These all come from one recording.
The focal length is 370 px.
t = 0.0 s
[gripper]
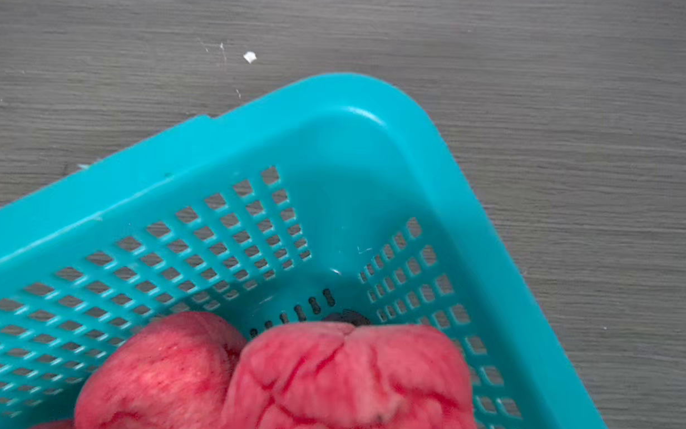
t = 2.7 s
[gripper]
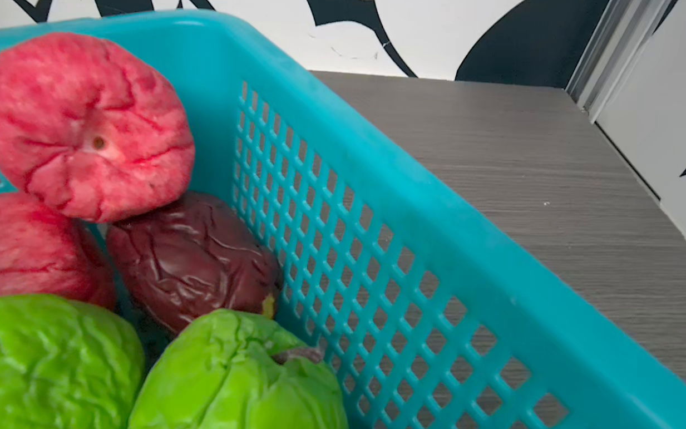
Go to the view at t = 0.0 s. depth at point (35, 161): 235mm
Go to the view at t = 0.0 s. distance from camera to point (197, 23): 261mm
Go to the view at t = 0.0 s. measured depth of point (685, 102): 240mm
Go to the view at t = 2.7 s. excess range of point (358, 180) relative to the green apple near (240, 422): 42mm
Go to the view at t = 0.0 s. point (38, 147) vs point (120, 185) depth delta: 129mm
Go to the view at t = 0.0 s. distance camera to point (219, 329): 161mm
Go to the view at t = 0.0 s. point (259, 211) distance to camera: 160mm
